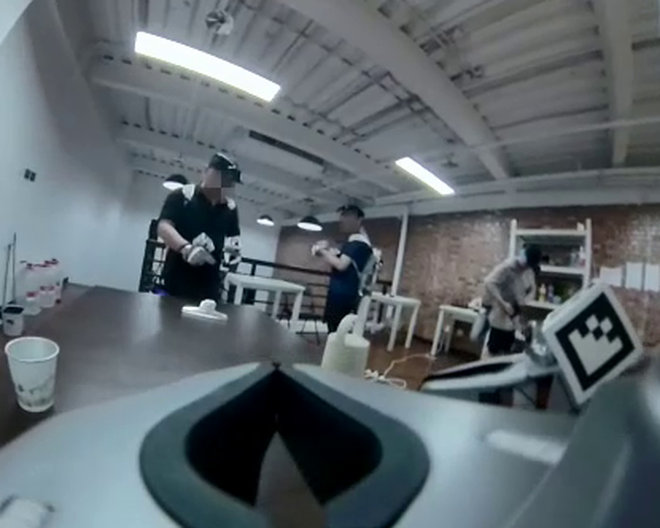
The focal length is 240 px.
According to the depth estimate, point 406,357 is 3.17 metres from the camera.
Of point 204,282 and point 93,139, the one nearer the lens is point 204,282.
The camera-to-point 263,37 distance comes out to 1.52 metres.
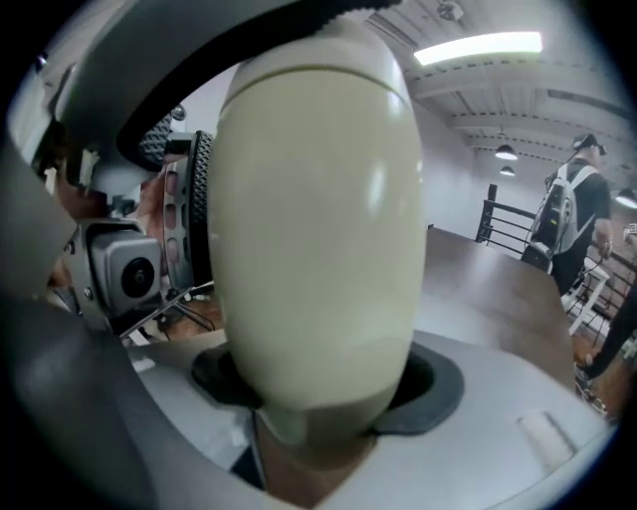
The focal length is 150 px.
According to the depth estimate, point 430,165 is 2.29 metres from the camera.
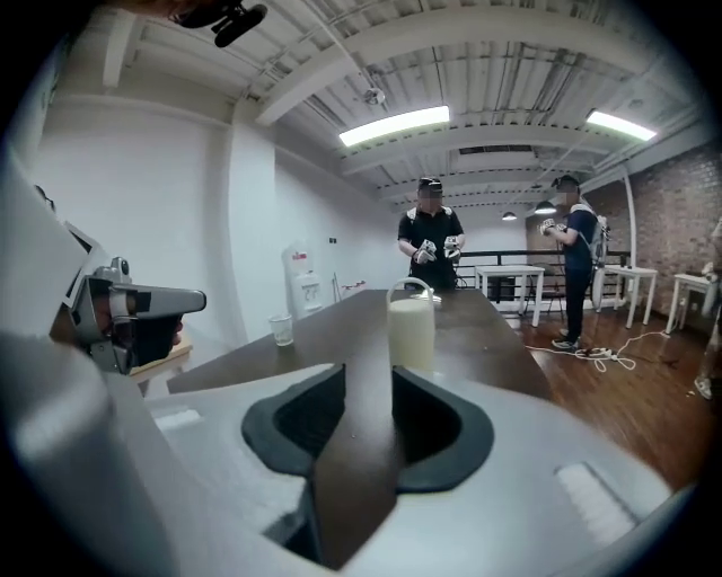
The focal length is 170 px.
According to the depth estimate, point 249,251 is 1.30 metres from the camera.
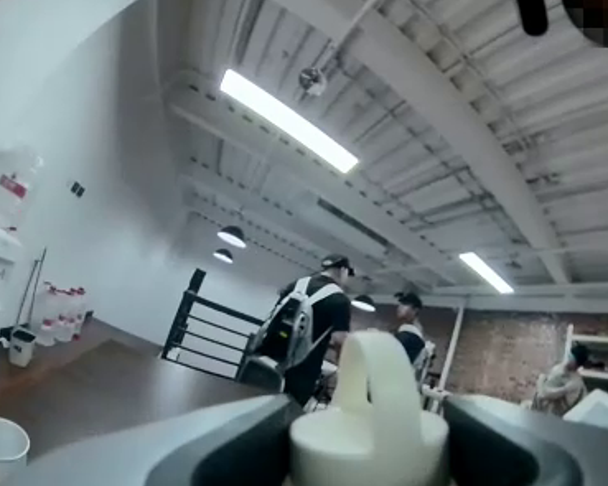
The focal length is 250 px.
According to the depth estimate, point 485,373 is 2.85 metres from the camera.
